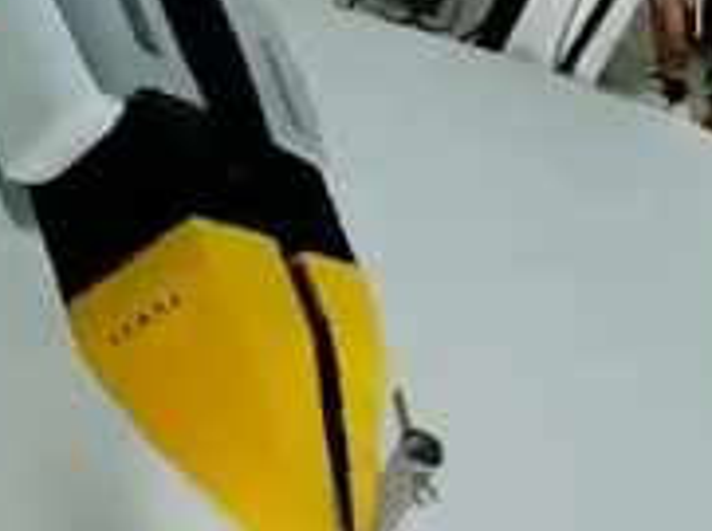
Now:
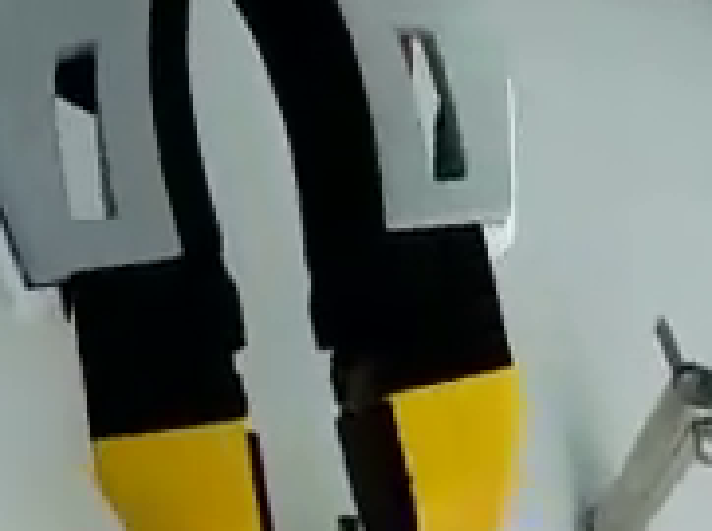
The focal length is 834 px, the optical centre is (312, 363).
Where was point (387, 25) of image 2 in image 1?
moved
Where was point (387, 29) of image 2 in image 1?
moved
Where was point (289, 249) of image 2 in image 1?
hidden
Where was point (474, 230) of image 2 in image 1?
moved
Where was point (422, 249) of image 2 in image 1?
moved
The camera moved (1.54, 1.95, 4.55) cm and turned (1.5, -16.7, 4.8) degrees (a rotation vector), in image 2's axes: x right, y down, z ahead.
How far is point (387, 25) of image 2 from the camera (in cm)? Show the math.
Same point in image 1: it moved, so can't triangulate
Depth ~ 12.0 cm
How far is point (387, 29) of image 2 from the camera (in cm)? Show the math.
Same point in image 1: it moved, so can't triangulate
Depth ~ 12.0 cm
